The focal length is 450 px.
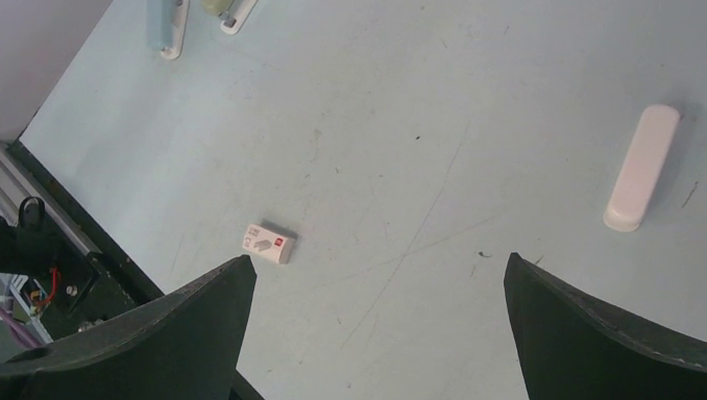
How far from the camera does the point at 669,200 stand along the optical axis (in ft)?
1.19

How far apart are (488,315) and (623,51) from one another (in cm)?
28.1

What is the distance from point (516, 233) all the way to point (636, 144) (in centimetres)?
12.4

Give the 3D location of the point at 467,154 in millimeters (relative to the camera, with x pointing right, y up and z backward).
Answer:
(116, 46, -450)

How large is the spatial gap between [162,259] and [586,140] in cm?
50.6

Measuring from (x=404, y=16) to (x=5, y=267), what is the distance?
1.893 ft

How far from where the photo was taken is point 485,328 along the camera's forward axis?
0.40m

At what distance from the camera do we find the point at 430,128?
0.47m

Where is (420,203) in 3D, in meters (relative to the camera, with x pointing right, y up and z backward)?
(0.069, -0.004, -0.456)

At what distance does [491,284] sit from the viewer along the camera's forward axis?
40.6 cm

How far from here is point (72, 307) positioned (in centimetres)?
60.9

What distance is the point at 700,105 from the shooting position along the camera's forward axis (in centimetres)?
37.4

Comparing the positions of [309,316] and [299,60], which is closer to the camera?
[309,316]

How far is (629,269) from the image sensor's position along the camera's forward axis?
0.36 meters

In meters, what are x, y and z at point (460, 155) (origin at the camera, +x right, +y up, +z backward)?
(0.109, 0.045, -0.453)

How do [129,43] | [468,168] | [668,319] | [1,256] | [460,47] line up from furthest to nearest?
[129,43] → [1,256] → [460,47] → [468,168] → [668,319]

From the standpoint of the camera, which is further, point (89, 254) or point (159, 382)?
point (89, 254)

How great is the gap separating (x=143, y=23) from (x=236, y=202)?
0.37m

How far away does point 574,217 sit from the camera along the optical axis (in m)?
0.39

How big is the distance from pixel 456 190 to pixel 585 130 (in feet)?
0.43

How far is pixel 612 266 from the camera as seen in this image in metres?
0.37

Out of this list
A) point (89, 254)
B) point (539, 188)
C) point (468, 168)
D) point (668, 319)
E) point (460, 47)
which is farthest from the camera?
point (89, 254)

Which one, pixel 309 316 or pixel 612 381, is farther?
pixel 309 316
